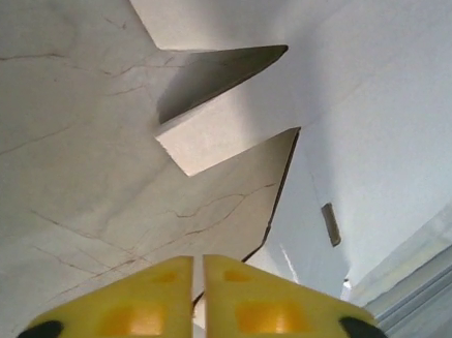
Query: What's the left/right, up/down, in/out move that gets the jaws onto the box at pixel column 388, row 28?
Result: Right: 5.6 cm, up: 4.5 cm, forward: 5.2 cm
